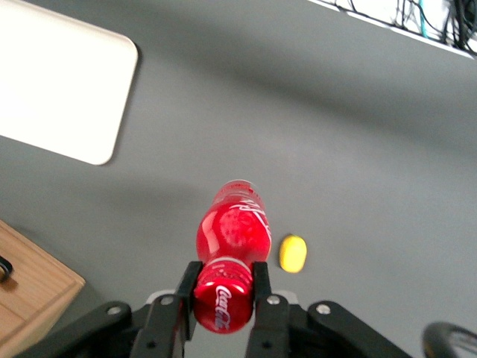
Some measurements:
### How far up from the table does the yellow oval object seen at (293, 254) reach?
I'd say 4 cm.

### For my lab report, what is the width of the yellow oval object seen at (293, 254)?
I'd say 5 cm.

